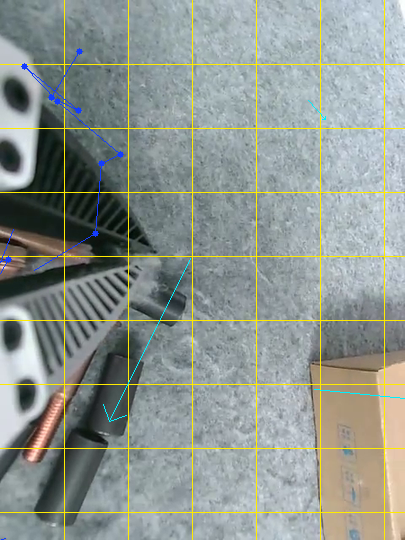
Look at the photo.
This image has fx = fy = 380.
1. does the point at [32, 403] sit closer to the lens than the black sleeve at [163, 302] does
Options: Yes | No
Yes
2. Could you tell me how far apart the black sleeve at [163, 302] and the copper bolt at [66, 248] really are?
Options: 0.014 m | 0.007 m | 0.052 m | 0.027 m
0.052 m
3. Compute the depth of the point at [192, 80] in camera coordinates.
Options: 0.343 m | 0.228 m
0.228 m
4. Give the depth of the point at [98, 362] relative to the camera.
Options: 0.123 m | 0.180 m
0.180 m
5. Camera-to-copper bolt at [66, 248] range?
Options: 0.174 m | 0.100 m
0.174 m
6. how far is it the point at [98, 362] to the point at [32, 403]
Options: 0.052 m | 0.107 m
0.107 m
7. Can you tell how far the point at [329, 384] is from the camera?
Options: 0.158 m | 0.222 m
0.222 m
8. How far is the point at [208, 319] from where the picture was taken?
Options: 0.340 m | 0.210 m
0.210 m
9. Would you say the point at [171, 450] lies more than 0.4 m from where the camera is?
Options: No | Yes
No
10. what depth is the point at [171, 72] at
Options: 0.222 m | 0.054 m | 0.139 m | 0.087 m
0.222 m
